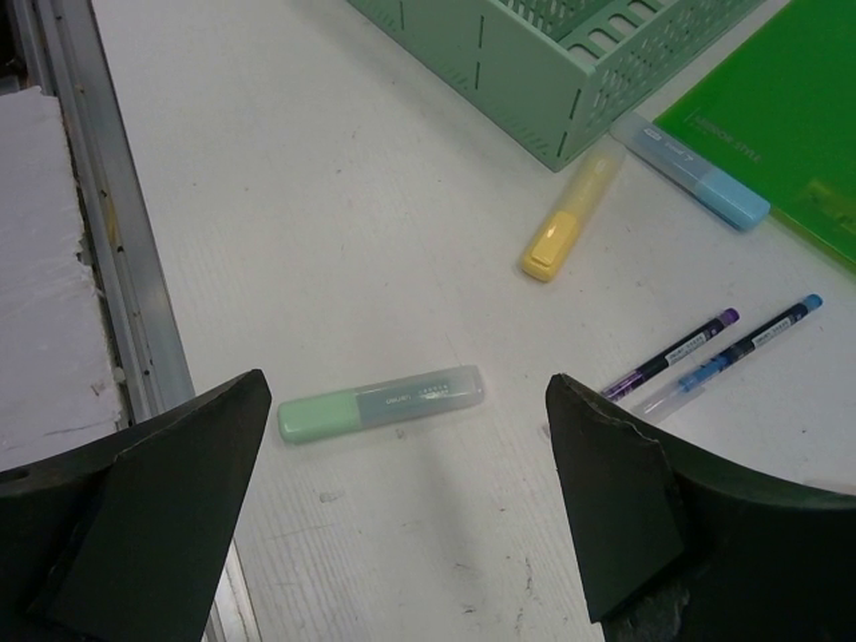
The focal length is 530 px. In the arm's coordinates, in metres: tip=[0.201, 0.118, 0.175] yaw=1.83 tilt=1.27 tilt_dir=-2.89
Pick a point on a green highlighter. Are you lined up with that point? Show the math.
Green highlighter: at (381, 401)
Going straight down, the gripper lands at: (415, 464)
Error right in the picture ≈ -0.019 m
Error up in the picture ≈ 0.034 m
Picture right, in the arm's axes = (cos(yaw), sin(yaw)) = (cos(1.83), sin(1.83)) = (-0.256, 0.967)
Picture up, in the arm's axes = (-sin(yaw), cos(yaw)) = (-0.967, -0.256)
Move = error right · picture right + error up · picture up = -0.019 · (-0.256, 0.967) + 0.034 · (-0.967, -0.256) = (-0.028, -0.027) m
Target = tip + move = (0.201, 0.118) + (-0.028, -0.027) = (0.173, 0.091) m
Length of the move = √((-0.028)² + (-0.027)²) = 0.039 m
Lined up (within 0.02 m)? 0.039 ≥ 0.02, so no
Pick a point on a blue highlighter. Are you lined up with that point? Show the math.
Blue highlighter: at (697, 173)
Going straight down, the gripper lands at: (415, 464)
Error right in the picture ≈ 0.187 m
Error up in the picture ≈ 0.187 m
Picture right, in the arm's axes = (cos(yaw), sin(yaw)) = (cos(1.83), sin(1.83)) = (-0.256, 0.967)
Picture up, in the arm's axes = (-sin(yaw), cos(yaw)) = (-0.967, -0.256)
Move = error right · picture right + error up · picture up = 0.187 · (-0.256, 0.967) + 0.187 · (-0.967, -0.256) = (-0.229, 0.133) m
Target = tip + move = (0.201, 0.118) + (-0.229, 0.133) = (-0.028, 0.251) m
Length of the move = √((-0.229)² + 0.133²) = 0.265 m
Lined up (within 0.02 m)? 0.265 ≥ 0.02, so no
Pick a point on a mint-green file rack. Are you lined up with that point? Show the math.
Mint-green file rack: at (562, 54)
Going straight down, the gripper lands at: (415, 464)
Error right in the picture ≈ 0.081 m
Error up in the picture ≈ 0.211 m
Picture right, in the arm's axes = (cos(yaw), sin(yaw)) = (cos(1.83), sin(1.83)) = (-0.256, 0.967)
Picture up, in the arm's axes = (-sin(yaw), cos(yaw)) = (-0.967, -0.256)
Move = error right · picture right + error up · picture up = 0.081 · (-0.256, 0.967) + 0.211 · (-0.967, -0.256) = (-0.225, 0.024) m
Target = tip + move = (0.201, 0.118) + (-0.225, 0.024) = (-0.024, 0.142) m
Length of the move = √((-0.225)² + 0.024²) = 0.226 m
Lined up (within 0.02 m)? 0.226 ≥ 0.02, so no
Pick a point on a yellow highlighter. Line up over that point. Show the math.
Yellow highlighter: at (573, 214)
Going straight down, the gripper lands at: (415, 464)
Error right in the picture ≈ 0.100 m
Error up in the picture ≈ 0.156 m
Picture right, in the arm's axes = (cos(yaw), sin(yaw)) = (cos(1.83), sin(1.83)) = (-0.256, 0.967)
Picture up, in the arm's axes = (-sin(yaw), cos(yaw)) = (-0.967, -0.256)
Move = error right · picture right + error up · picture up = 0.100 · (-0.256, 0.967) + 0.156 · (-0.967, -0.256) = (-0.176, 0.057) m
Target = tip + move = (0.201, 0.118) + (-0.176, 0.057) = (0.025, 0.175) m
Length of the move = √((-0.176)² + 0.057²) = 0.185 m
Lined up already (within 0.02 m)? 0.185 ≥ 0.02, so no
